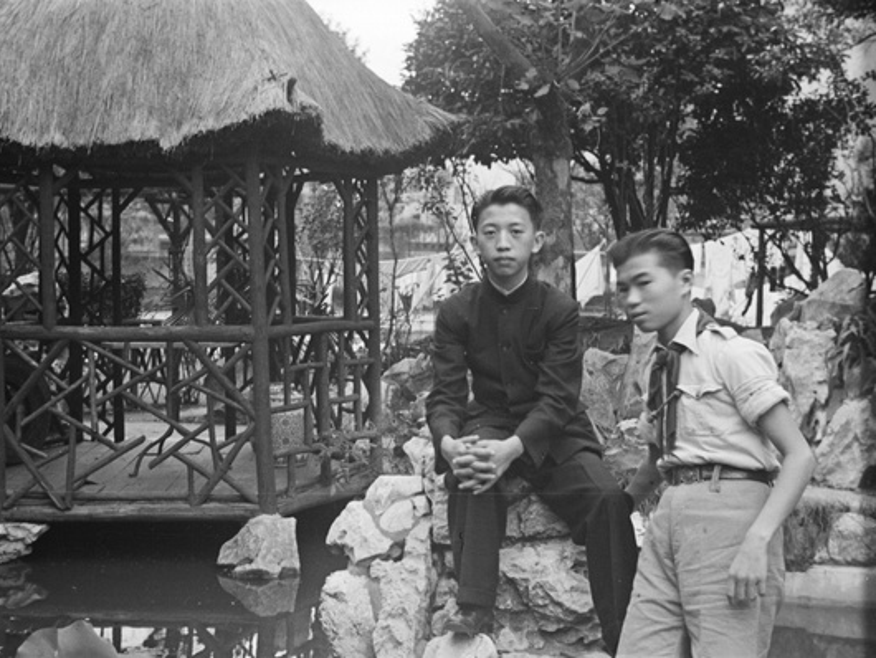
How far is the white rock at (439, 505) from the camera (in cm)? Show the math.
Edge pixels: (434, 474), (443, 545)
Real size ≈ 29.3 cm
Size in pixels = √((443 − 434)² + (545 − 474)²) = 72 px
Focal length ≈ 1120 px
Distance = focal length × real size / size in pixels = 1120 × 29.3 / 72 = 455.8 cm
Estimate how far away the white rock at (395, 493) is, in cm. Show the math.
Edge pixels: (364, 505), (420, 476)
Real size ≈ 28.4 cm
Size in pixels = √((420 − 364)² + (505 − 476)²) = 63 px
Distance = focal length × real size / size in pixels = 1120 × 28.4 / 63 = 504.9 cm
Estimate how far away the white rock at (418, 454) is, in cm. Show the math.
Edge pixels: (418, 436), (418, 475)
Real size ≈ 18.7 cm
Size in pixels = 475 − 436 = 39 px
Distance = focal length × real size / size in pixels = 1120 × 18.7 / 39 = 537.0 cm
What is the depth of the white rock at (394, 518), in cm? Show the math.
Edge pixels: (381, 533), (413, 502)
Real size ≈ 19.0 cm
Size in pixels = √((413 − 381)² + (533 − 502)²) = 45 px
Distance = focal length × real size / size in pixels = 1120 × 19.0 / 45 = 472.9 cm
